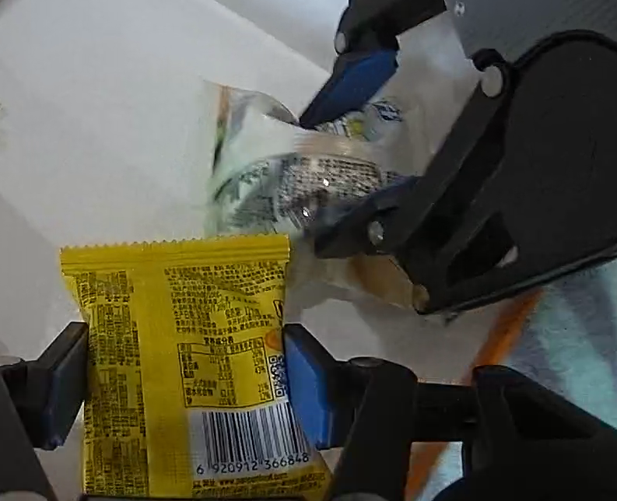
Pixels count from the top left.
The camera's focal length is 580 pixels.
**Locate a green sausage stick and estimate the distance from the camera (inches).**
no green sausage stick in view

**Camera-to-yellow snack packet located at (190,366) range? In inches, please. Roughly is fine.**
5in

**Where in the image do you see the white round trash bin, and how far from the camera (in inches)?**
not in the image

